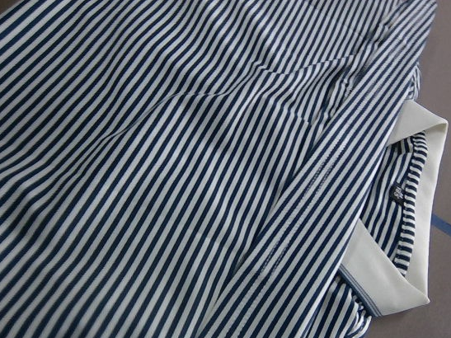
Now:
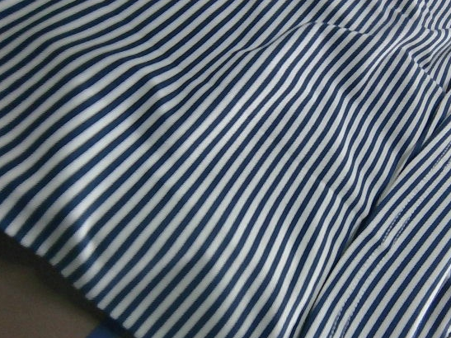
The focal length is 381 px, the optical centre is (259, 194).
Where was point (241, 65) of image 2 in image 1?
[105, 151]
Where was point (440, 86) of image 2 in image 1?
[307, 120]
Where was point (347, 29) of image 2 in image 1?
[206, 93]
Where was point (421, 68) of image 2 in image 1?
[285, 109]
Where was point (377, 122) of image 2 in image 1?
[250, 166]
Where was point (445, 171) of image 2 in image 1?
[317, 196]
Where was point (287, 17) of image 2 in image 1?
[149, 97]
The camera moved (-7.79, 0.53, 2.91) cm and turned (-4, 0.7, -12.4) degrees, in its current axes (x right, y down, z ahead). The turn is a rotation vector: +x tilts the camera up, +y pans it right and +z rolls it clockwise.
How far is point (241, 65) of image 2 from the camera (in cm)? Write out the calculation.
In image 1: (105, 151)
Lens distortion: small
With the camera's turn undone = (105, 151) rotated by (4, -0.7, 12.4) degrees = (113, 90)
Disparity in x = 113 - 241 = -128 px
Pixels from centre = 113 - 259 = -146 px
Depth = (focal length × move right - pixels from centre × move ahead) / disparity = (381 × (-7.79) - (-146) × 2.91) / (-128) = (-2967.99 - (-424.86)) / (-128) = -2543.13 / (-128) = 19.9 cm
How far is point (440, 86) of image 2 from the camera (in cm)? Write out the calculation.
In image 1: (307, 120)
Lens distortion: small
With the camera's turn undone = (307, 120) rotated by (4, -0.7, 12.4) degrees = (321, 104)
Disparity in x = 321 - 440 = -119 px
Pixels from centre = 321 - 259 = 62 px
Depth = (focal length × move right - pixels from centre × move ahead) / disparity = (381 × (-7.79) - 62 × 2.91) / (-119) = (-2967.99 - 180.42) / (-119) = -3148.41 / (-119) = 26.5 cm
